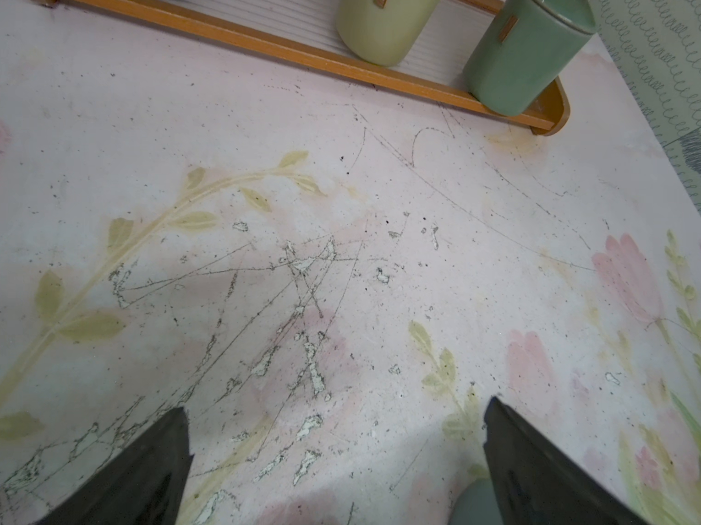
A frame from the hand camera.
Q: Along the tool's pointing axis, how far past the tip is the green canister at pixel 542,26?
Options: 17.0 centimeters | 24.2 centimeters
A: 24.2 centimeters
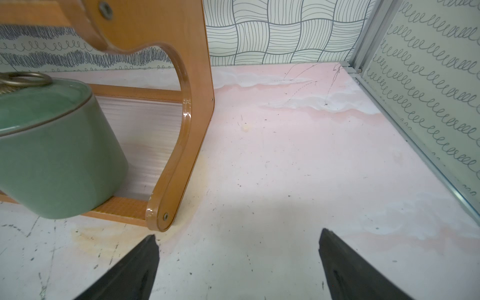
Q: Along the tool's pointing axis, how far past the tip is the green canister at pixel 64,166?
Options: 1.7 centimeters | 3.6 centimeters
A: 3.6 centimeters
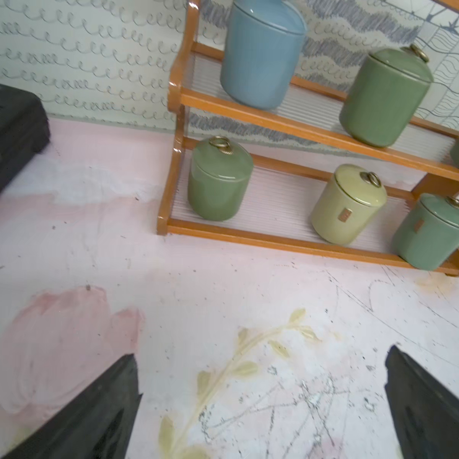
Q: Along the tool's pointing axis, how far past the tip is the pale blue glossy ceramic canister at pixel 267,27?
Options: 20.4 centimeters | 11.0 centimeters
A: 20.4 centimeters
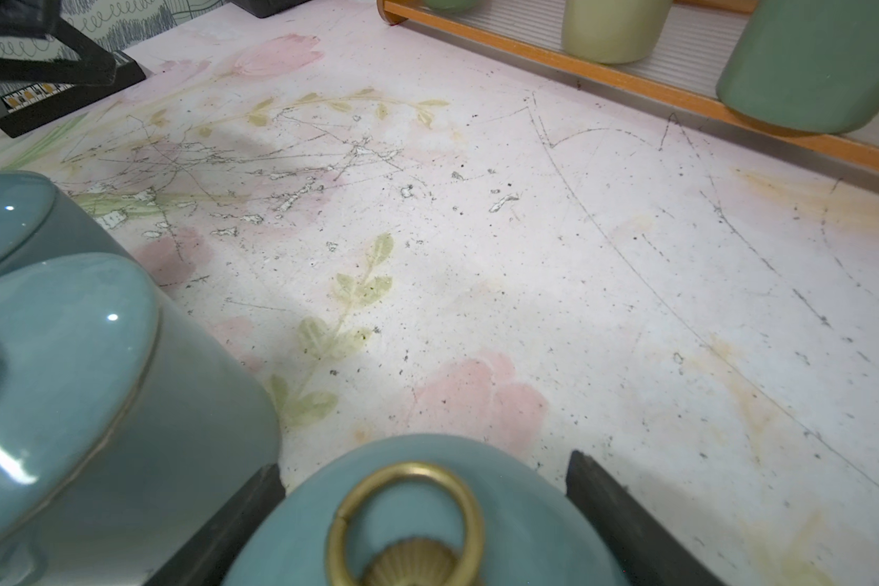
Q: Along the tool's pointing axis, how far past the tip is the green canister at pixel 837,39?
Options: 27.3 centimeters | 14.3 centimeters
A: 14.3 centimeters
